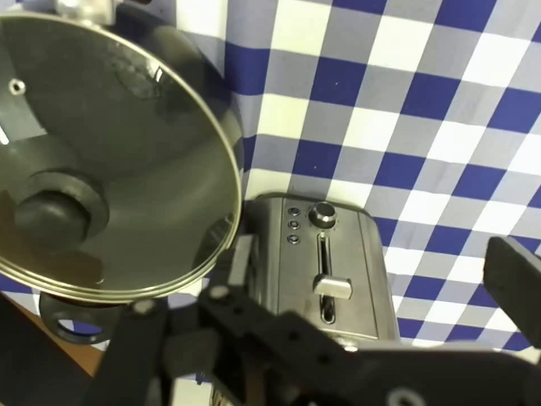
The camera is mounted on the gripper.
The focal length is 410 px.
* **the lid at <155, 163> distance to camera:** 32.1 cm
